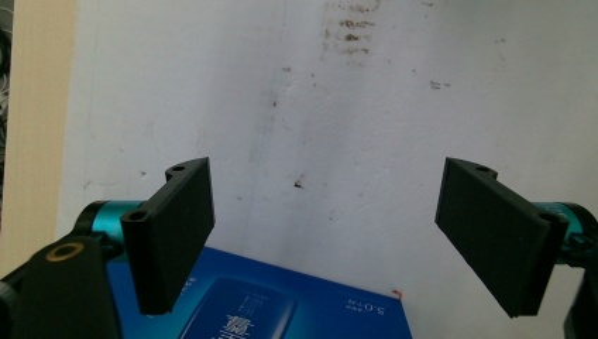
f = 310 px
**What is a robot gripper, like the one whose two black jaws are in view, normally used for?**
It is used to grasp, hold and move objects.

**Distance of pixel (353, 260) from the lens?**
28.2 centimetres

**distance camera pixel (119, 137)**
30.0 centimetres

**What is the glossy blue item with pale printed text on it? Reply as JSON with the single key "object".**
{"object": "box"}

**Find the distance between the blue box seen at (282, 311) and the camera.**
22.8 centimetres

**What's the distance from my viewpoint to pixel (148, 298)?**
7.1 centimetres

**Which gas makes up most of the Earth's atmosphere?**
Nitrogen

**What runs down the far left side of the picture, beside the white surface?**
A pale tan strip

